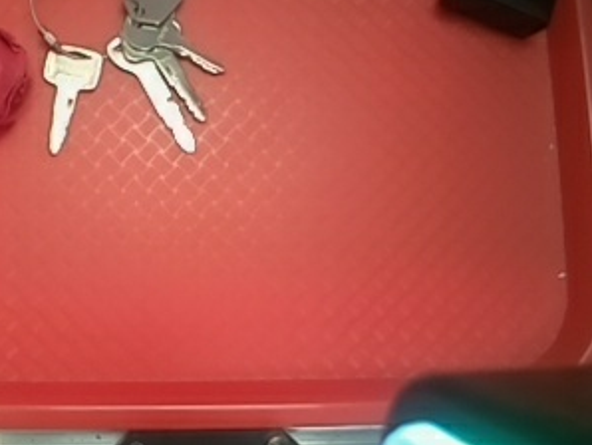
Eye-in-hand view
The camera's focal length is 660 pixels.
**how far is the surface at column 344, row 283 from the surface at column 447, row 308 in real life
In metres, please. Roughly is fine.**
about 0.05 meters

**Where in the image can you see an orange-red tray? Answer missing if you can't see it.**
column 142, row 291

